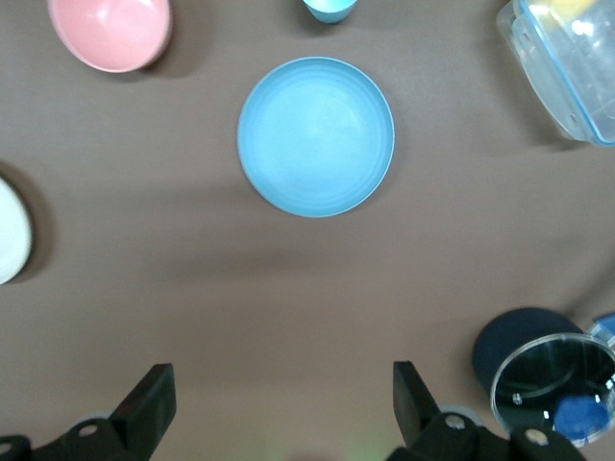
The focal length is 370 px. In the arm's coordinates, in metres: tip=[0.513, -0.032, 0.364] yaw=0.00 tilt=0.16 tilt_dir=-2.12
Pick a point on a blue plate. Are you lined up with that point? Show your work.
Blue plate: pixel (315, 135)
Going straight down, the gripper lands at: (321, 210)
Gap right in the picture ≈ -0.007 m
Gap up in the picture ≈ 0.099 m
Picture right, in the arm's axes = (cos(yaw), sin(yaw)) = (cos(0.00), sin(0.00)) = (1.000, 0.000)
Picture up, in the arm's axes = (-sin(yaw), cos(yaw)) = (0.000, 1.000)
Move = gap right * picture right + gap up * picture up = -0.007 * (1.000, 0.000) + 0.099 * (0.000, 1.000) = (-0.007, 0.099) m
Goal = tip + move = (0.513, -0.032) + (-0.007, 0.099) = (0.506, 0.067) m
Length of the move = sqrt((-0.007)^2 + 0.099^2) = 0.099 m
Lined up (within 0.02 m)? 0.099 >= 0.02, so no
